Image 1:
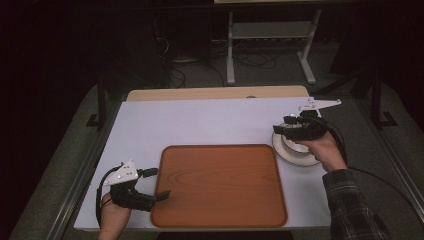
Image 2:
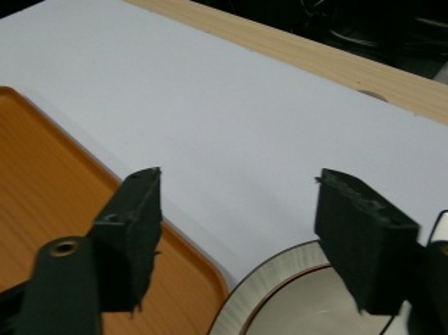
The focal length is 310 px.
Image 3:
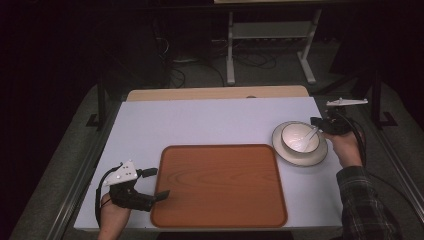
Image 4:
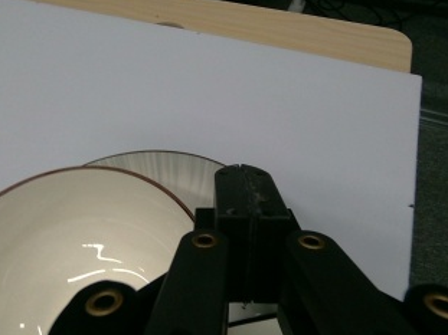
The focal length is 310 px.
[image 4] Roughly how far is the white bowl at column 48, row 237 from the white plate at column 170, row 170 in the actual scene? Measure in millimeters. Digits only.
78
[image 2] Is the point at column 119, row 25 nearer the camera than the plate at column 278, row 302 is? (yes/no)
no
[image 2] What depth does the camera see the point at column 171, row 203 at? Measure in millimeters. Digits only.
253
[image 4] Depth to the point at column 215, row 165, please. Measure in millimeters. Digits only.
186
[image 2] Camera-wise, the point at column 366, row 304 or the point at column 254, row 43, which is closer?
point at column 366, row 304
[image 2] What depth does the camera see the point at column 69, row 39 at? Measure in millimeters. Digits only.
442
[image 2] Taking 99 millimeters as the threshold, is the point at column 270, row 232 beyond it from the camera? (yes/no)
yes
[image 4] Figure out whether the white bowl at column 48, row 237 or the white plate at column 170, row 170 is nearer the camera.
white bowl
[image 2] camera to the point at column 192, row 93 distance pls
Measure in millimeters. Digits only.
343
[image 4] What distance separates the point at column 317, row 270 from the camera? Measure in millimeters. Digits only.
65
